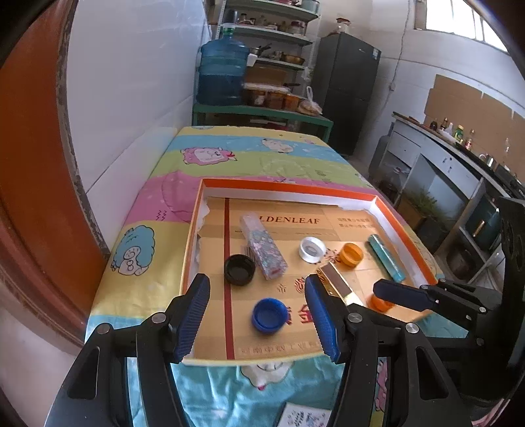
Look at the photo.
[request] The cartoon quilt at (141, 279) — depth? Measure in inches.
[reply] About 6.8in.
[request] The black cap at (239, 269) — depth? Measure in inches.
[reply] About 7.6in.
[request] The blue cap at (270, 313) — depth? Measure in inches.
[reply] About 6.4in.
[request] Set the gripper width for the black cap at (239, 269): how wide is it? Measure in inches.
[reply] About 1.1in.
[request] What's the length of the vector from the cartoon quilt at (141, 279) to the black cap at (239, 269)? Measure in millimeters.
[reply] About 102mm.
